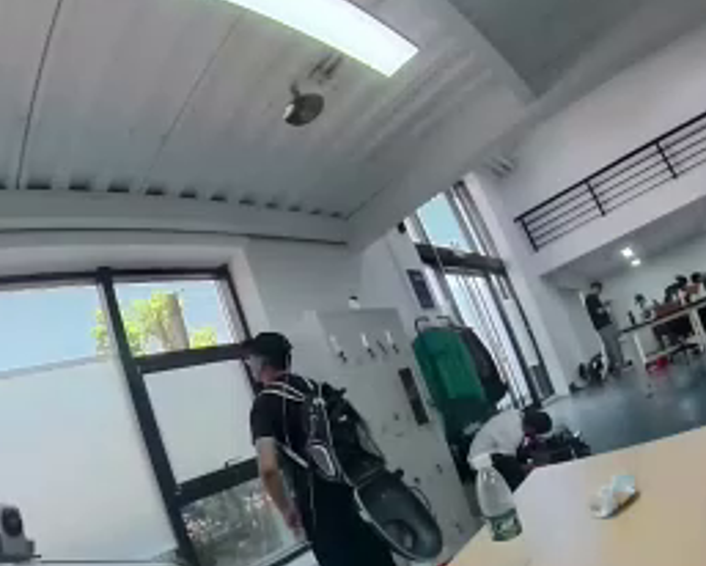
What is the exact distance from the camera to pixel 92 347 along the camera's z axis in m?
2.242

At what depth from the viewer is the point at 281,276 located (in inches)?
124.43

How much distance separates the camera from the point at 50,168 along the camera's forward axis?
1.954m

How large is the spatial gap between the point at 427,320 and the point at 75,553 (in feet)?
10.949

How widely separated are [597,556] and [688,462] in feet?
1.446

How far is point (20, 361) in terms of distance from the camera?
6.332 feet

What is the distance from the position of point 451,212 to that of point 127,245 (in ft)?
13.903

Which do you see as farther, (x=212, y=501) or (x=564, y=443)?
(x=564, y=443)

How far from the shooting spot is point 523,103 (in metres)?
2.770

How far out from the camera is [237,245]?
2.988 metres

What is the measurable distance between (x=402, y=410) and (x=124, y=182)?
224.5 centimetres

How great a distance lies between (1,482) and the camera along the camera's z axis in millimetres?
1553

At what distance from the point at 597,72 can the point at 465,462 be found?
298.3cm

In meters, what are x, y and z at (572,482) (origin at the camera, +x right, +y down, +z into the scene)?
(0.634, 0.525, 1.015)

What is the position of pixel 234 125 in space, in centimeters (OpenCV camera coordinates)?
(-64.4, -91.0, 234.5)

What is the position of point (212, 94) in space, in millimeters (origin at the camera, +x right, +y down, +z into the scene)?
(-686, -983, 2083)

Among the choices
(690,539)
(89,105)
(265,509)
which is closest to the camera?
(690,539)

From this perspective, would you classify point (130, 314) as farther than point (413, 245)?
No

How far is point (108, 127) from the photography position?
194.0 cm

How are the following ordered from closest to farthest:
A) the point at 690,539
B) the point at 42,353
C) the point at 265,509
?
the point at 690,539
the point at 42,353
the point at 265,509

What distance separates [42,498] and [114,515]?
405mm

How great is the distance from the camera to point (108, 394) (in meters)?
2.168

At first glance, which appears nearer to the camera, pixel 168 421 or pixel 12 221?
pixel 12 221
